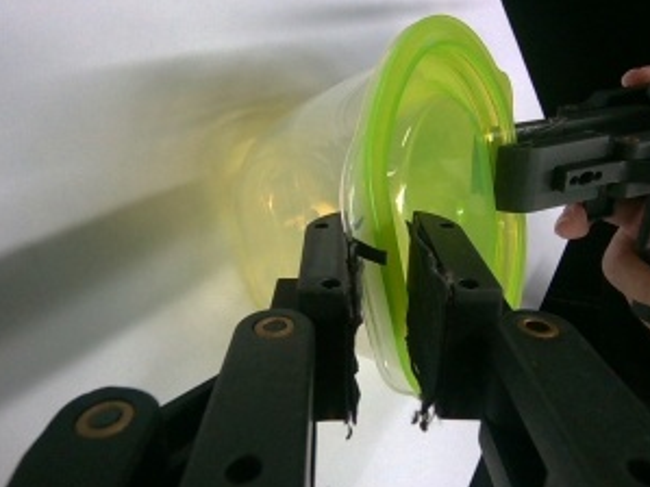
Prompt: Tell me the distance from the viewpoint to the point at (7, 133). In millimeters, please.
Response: 111 millimeters, roughly.

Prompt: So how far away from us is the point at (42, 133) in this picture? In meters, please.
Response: Roughly 0.116 meters.

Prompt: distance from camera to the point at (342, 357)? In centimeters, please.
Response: Around 7.8 centimeters.

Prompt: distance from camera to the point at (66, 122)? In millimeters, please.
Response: It's 121 millimeters away.

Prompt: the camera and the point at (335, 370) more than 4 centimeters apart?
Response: yes

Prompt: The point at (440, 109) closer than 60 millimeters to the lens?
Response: no

